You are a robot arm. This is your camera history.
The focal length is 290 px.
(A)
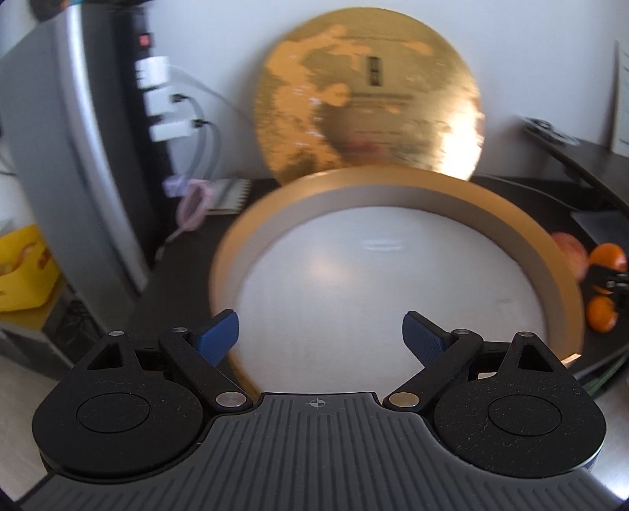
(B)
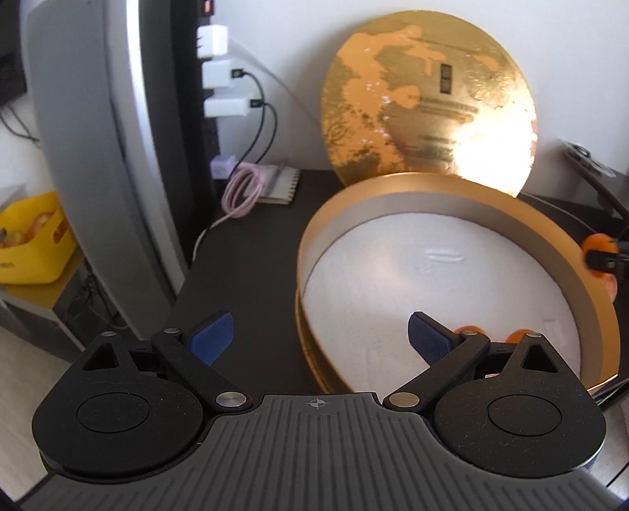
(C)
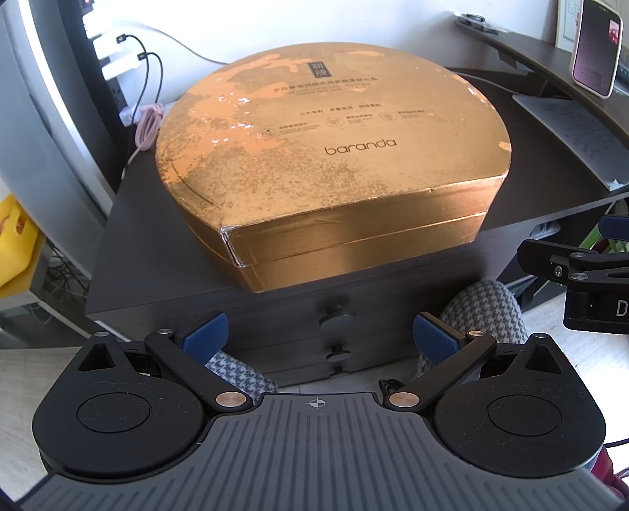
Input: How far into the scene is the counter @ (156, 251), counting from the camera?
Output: Roughly 29.3 cm from the viewpoint.
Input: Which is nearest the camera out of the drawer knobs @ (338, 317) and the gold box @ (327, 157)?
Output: The gold box.
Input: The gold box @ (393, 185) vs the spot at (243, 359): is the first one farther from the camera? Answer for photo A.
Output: Yes
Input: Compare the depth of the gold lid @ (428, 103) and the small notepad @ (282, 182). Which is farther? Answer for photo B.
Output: It's the small notepad.
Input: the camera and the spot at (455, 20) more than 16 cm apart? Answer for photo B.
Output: Yes
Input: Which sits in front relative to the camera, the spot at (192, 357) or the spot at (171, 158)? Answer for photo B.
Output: It's the spot at (192, 357).
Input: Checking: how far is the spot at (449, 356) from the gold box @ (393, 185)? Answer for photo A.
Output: ~35.5 cm
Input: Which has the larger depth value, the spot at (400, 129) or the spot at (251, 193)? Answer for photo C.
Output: The more distant is the spot at (400, 129).
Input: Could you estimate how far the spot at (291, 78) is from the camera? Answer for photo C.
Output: About 28.6 cm.
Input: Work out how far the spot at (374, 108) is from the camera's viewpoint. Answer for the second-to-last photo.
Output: 37.7 cm or so.
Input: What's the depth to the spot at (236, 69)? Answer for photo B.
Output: I'd estimate 33.9 cm.
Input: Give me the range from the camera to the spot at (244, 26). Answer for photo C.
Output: Somewhere near 42.9 cm.
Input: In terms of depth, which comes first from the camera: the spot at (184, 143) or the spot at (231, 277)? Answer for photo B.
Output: The closer one is the spot at (231, 277).
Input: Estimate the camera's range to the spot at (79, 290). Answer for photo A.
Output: 45.4 cm.
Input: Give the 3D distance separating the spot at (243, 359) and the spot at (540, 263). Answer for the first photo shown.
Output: About 34.1 cm, straight-line.
